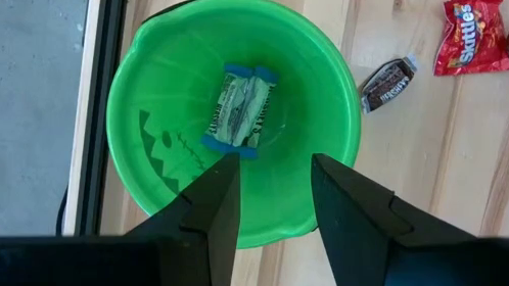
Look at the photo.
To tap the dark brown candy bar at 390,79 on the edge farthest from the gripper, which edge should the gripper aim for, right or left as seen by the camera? Right.
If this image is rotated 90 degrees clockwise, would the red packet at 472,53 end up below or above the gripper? Below.
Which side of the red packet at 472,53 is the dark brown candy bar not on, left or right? Right.
